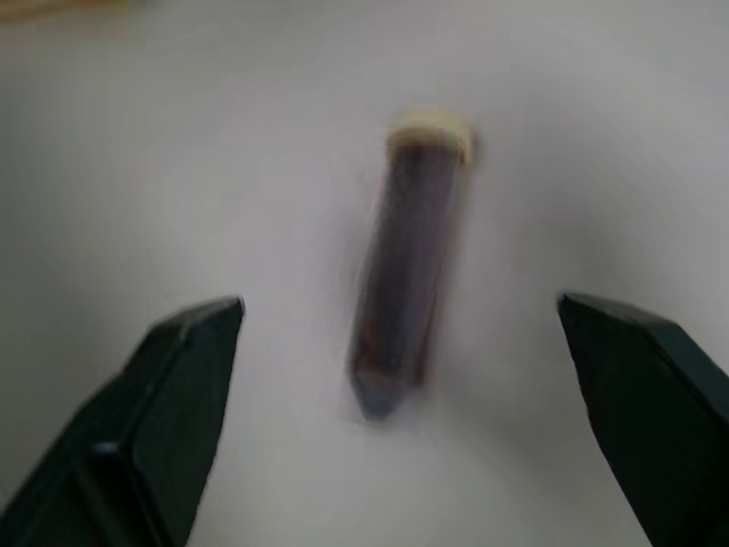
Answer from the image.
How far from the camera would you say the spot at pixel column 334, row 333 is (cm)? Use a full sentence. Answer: The distance between the lens and the spot at pixel column 334, row 333 is 16.3 centimetres.
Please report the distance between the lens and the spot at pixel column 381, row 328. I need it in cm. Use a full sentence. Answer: Along the camera's viewing axis, the spot at pixel column 381, row 328 is 15.0 centimetres out.
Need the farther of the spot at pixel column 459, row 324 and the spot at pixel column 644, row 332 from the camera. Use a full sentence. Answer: Depth comparison of the spot at pixel column 459, row 324 and the spot at pixel column 644, row 332: the farther is the spot at pixel column 459, row 324.
